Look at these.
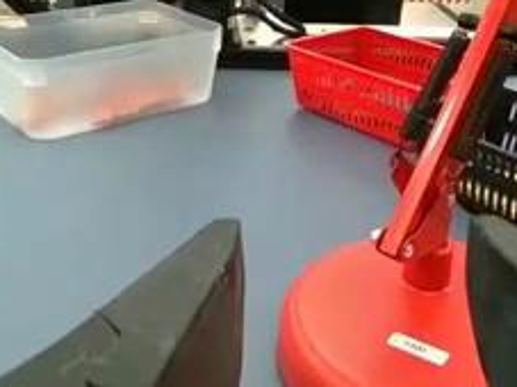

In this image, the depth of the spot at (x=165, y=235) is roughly 44.4 cm.
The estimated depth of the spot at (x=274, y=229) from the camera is 45.4 cm.
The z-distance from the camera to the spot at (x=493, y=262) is 9.4 cm.
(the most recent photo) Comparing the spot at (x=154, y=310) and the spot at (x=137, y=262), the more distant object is the spot at (x=137, y=262).
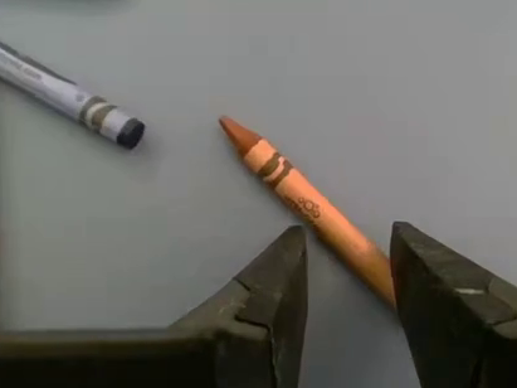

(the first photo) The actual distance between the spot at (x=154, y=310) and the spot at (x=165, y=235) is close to 36.9 cm.
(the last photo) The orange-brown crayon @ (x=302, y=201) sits 11.0 cm from the camera.
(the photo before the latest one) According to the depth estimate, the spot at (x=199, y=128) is 59.9 cm from the camera.
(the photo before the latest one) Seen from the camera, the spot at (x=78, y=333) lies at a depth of 7.4 cm.
